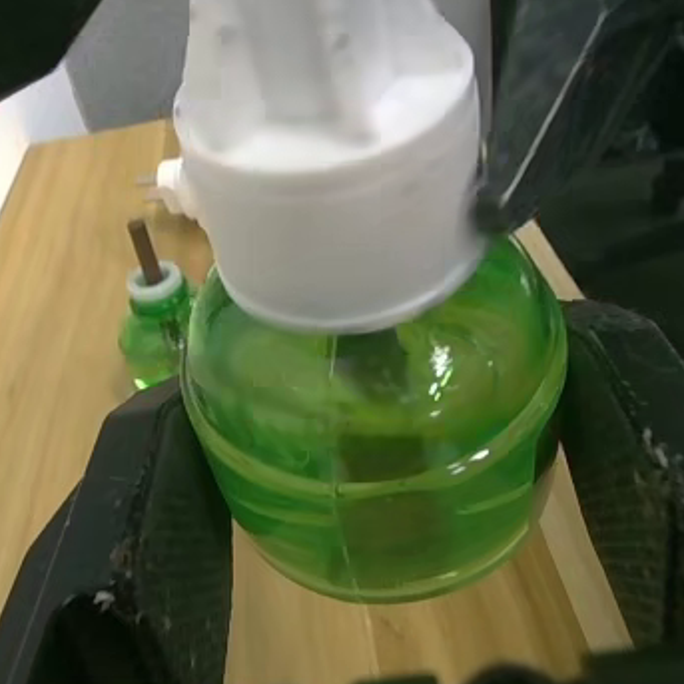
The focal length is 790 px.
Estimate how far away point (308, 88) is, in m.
0.058
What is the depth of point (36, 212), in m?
0.473
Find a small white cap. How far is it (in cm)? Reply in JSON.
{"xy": [328, 114], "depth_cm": 5.9}
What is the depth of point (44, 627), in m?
0.062
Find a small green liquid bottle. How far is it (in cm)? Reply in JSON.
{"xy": [154, 328], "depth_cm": 29.7}
